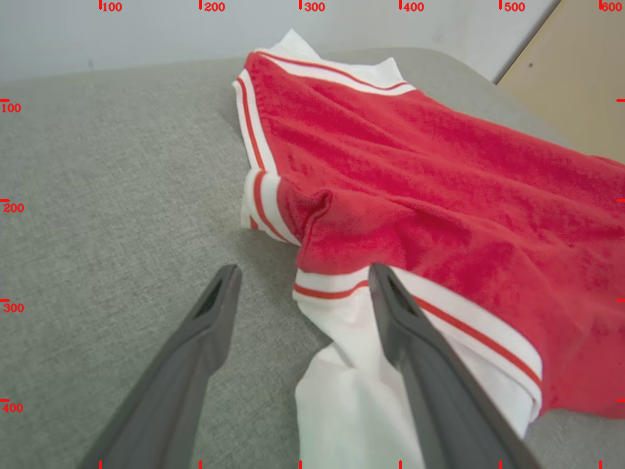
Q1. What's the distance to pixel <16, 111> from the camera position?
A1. Roughly 17.5 cm from the viewpoint.

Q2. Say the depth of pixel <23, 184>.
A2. 14.1 cm or so.

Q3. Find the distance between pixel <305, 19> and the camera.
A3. Somewhere near 52.4 cm.

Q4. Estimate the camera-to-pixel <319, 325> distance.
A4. 13.6 cm or so.

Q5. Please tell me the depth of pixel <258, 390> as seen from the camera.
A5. 11.9 cm, roughly.

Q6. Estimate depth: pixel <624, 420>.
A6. 17.8 cm.

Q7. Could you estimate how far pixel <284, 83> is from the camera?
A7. About 22.7 cm from the camera.

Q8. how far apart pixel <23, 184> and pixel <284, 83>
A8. My estimate is 16.6 cm.

